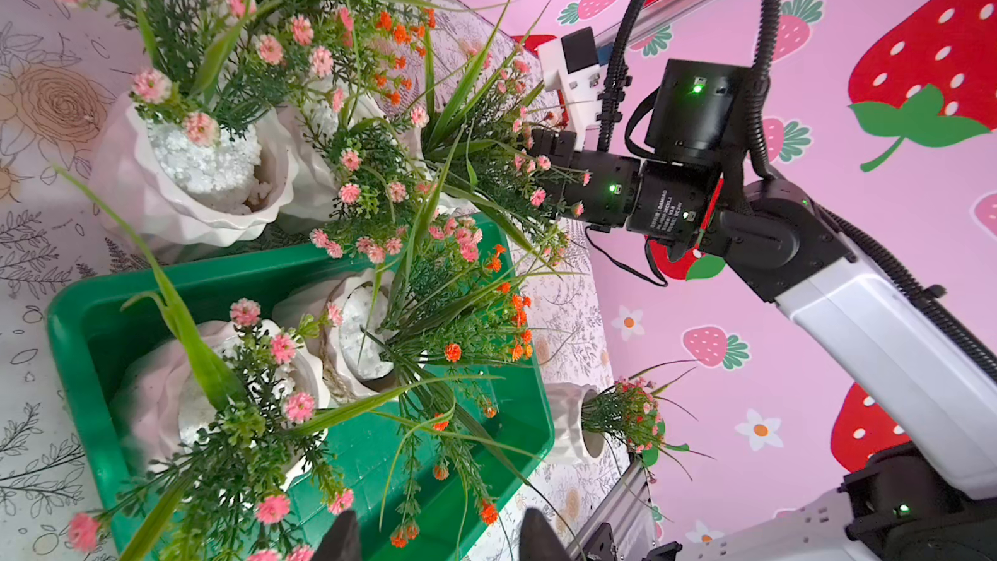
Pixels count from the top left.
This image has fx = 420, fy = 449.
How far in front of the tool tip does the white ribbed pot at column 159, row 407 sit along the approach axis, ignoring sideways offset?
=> 3.3 inches
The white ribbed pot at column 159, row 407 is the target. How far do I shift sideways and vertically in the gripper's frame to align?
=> left 5.1 inches; down 1.8 inches
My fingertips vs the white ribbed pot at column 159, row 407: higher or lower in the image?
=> lower
